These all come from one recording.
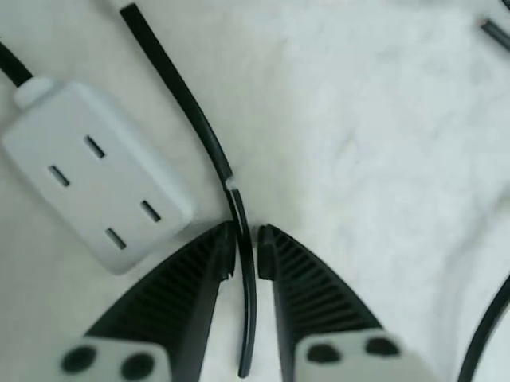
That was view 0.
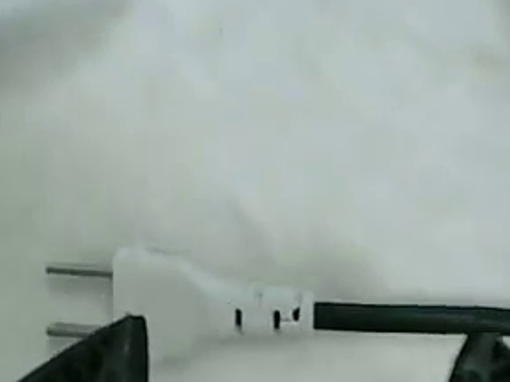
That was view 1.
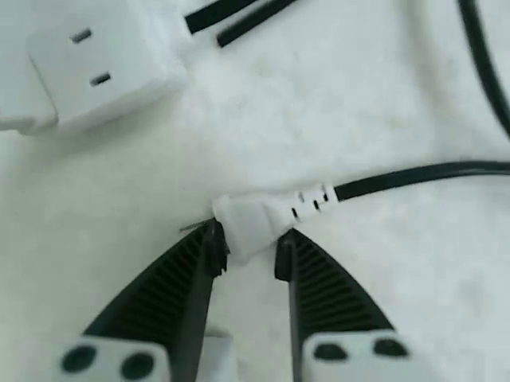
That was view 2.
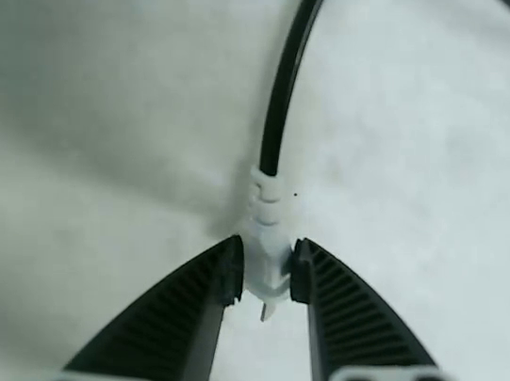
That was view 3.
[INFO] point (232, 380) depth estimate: 8 in.
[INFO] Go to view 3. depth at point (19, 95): 4 in.
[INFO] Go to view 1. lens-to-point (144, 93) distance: 6 in.
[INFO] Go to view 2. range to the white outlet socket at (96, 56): 4 in.
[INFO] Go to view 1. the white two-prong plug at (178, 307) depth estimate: 6 in.
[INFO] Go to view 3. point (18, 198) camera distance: 5 in.
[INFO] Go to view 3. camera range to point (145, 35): 4 in.
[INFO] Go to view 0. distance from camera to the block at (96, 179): 5 in.
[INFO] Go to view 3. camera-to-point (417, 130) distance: 4 in.
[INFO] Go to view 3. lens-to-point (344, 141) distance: 4 in.
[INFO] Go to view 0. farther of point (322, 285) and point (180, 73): Point (180, 73).
